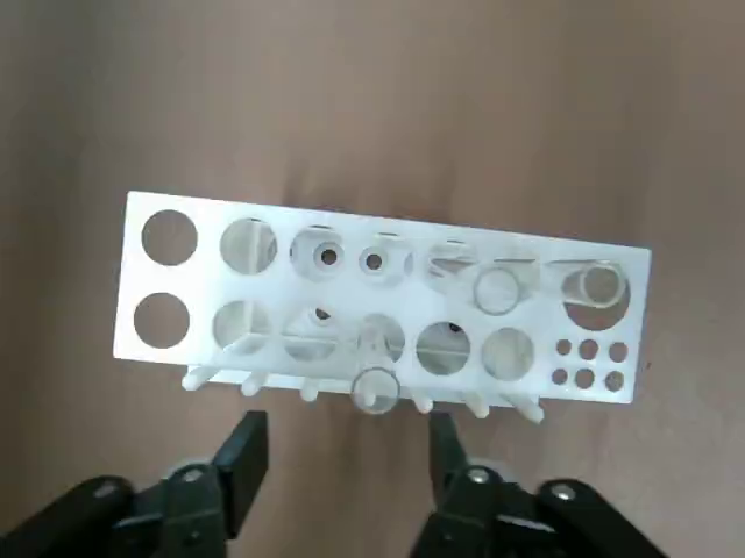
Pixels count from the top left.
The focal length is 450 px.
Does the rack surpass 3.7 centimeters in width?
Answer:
Yes.
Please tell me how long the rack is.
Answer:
22.3 centimeters.
